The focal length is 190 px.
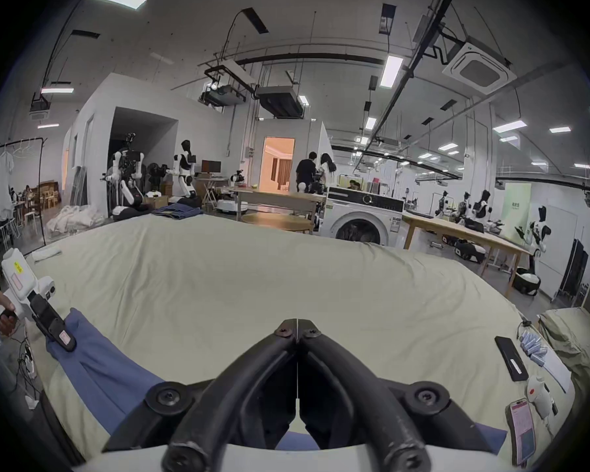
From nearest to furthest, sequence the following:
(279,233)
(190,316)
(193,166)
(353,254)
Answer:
(190,316), (353,254), (279,233), (193,166)

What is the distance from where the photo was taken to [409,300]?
43.7 cm

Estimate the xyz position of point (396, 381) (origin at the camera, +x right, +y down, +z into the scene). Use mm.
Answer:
(163, 232, 208)

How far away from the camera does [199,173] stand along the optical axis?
185.44 inches

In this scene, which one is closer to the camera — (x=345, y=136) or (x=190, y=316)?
(x=190, y=316)

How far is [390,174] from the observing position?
7104 mm

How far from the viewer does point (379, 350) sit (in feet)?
0.909

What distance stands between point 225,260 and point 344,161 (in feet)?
27.156

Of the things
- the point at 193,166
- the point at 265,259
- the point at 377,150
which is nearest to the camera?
the point at 265,259

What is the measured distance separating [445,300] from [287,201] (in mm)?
1329

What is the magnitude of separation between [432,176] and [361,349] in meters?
8.820

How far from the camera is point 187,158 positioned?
123.51 inches

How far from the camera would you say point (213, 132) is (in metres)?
5.075

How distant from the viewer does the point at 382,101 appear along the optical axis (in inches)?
243.70

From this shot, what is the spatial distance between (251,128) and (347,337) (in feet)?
22.596

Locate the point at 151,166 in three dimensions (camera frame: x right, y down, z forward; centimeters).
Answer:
(-367.6, -179.9, 362.7)

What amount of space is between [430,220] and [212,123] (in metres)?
6.274

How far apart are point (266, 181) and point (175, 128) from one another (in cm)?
392.1

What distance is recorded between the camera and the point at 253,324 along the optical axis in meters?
0.319

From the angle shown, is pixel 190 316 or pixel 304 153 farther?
pixel 304 153

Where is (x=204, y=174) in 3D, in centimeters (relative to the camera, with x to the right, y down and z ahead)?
(-255.4, -174.1, 468.1)

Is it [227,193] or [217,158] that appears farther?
[217,158]

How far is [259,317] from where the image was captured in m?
0.342
